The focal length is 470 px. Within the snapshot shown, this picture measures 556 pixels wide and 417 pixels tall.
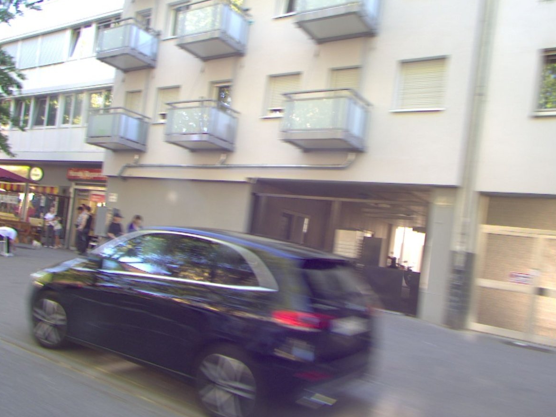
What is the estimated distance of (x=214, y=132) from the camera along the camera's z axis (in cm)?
1311

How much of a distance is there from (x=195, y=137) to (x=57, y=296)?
842 cm

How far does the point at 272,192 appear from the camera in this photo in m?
14.9

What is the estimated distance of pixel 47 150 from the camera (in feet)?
65.6

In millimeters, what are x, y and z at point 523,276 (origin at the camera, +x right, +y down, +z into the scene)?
(5215, 1381, 9717)

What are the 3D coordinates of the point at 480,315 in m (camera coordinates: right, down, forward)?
(4.47, 2.26, 10.06)

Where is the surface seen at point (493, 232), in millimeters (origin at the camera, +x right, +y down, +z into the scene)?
(4733, 513, 10127)

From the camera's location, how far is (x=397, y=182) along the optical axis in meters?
10.9

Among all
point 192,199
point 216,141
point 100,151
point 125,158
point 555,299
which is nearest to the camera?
point 555,299

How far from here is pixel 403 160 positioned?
428 inches

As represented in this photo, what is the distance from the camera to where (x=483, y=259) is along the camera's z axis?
10.2 meters

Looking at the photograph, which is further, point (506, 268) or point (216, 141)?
point (216, 141)

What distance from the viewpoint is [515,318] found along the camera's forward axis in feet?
31.5

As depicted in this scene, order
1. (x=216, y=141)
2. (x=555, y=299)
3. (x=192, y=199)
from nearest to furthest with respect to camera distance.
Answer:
(x=555, y=299) → (x=216, y=141) → (x=192, y=199)

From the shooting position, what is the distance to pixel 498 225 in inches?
398

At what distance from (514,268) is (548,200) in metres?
1.52

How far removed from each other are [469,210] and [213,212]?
7.47 m

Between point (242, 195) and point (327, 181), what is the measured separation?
9.54ft

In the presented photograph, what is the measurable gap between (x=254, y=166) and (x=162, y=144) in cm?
414

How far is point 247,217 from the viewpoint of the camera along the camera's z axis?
1368 centimetres

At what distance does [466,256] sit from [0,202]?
2278 centimetres

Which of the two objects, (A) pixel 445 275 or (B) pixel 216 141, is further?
(B) pixel 216 141

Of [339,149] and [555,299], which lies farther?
[339,149]
